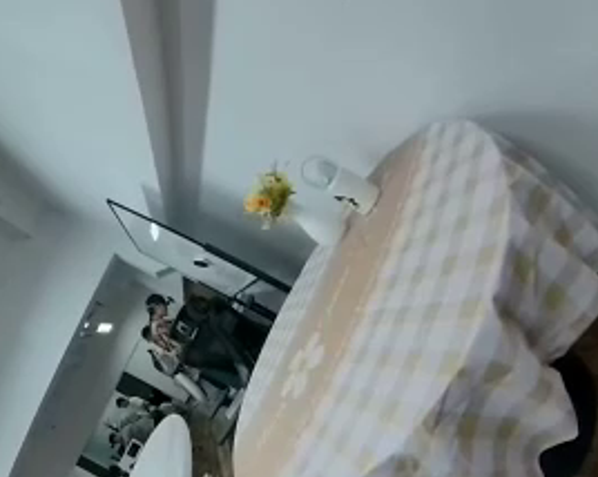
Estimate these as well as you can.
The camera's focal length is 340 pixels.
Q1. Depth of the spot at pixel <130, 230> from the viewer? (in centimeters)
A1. ~204.1 centimeters

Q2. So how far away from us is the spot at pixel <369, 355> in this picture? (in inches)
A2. ~22.2 inches

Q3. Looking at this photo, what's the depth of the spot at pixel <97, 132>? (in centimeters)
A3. ~128.7 centimeters

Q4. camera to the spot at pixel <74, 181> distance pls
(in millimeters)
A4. ~2045 millimeters

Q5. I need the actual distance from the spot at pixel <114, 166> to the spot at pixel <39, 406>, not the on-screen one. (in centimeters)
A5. ~292.5 centimeters

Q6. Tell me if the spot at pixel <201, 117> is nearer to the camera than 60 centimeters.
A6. nope

